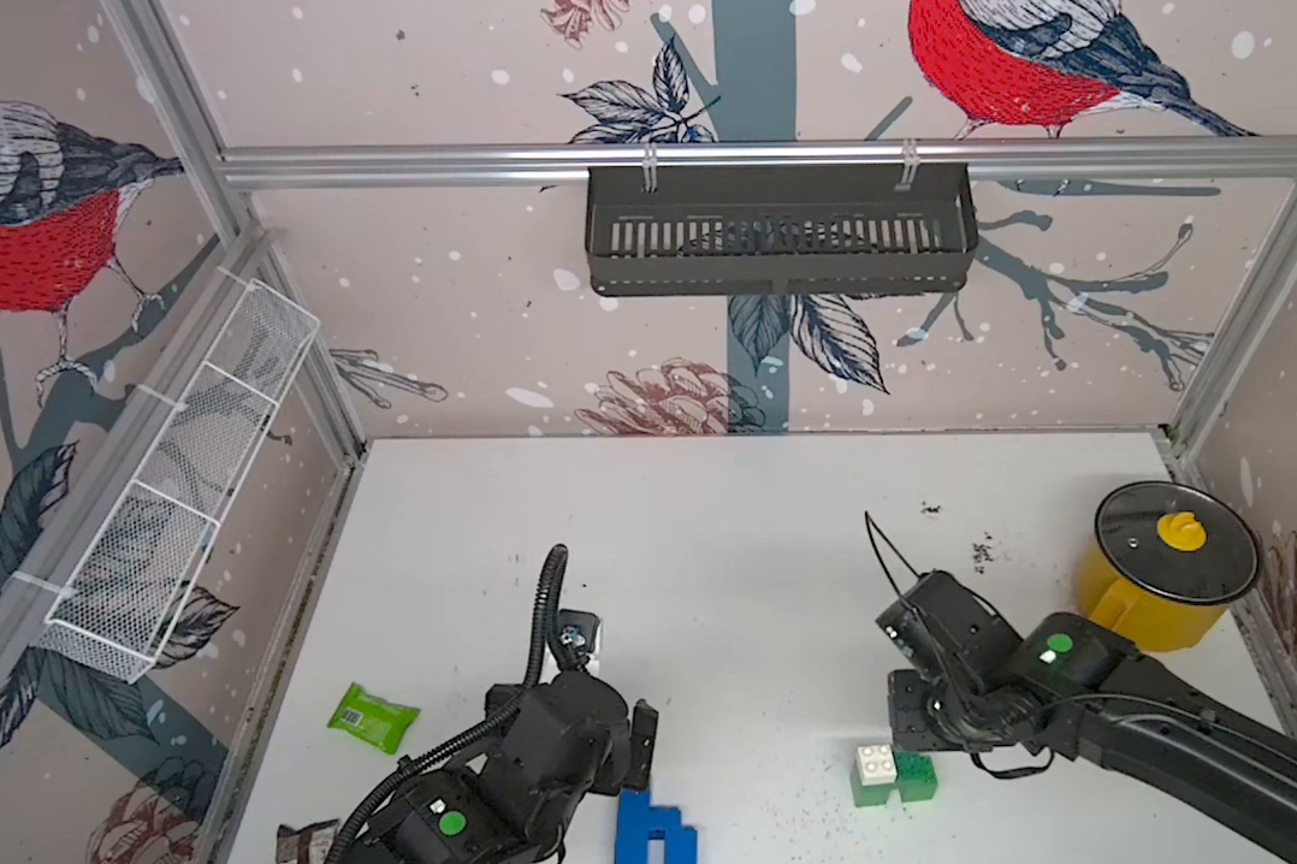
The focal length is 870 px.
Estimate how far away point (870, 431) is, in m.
1.27
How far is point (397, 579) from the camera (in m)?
1.08
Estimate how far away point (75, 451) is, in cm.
77.5
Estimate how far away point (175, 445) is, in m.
0.90
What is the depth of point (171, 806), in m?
0.89
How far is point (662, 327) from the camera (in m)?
1.15
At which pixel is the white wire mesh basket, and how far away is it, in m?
(119, 611), 0.731 m
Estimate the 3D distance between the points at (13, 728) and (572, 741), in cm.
49.1
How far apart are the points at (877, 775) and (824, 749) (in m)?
0.11
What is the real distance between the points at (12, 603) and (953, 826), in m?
0.83
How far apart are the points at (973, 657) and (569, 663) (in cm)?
29.2
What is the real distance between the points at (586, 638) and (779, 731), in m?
0.35
